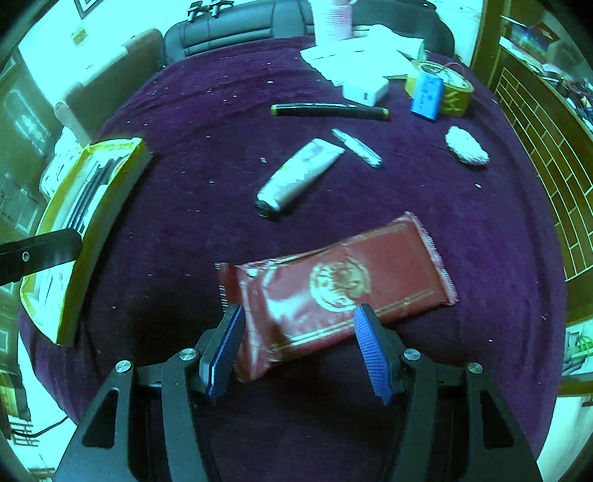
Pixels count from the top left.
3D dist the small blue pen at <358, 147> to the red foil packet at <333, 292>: 15.1 cm
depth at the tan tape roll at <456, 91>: 20.9 cm
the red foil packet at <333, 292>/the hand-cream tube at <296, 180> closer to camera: The red foil packet
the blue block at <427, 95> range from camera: 22.0 cm
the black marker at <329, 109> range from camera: 24.8 cm
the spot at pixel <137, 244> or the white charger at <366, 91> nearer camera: The spot at pixel <137, 244>
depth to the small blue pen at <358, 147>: 21.7 cm
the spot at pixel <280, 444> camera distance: 12.3 cm
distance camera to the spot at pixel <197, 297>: 18.0 cm
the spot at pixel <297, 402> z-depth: 13.8 cm
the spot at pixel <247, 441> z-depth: 12.6 cm
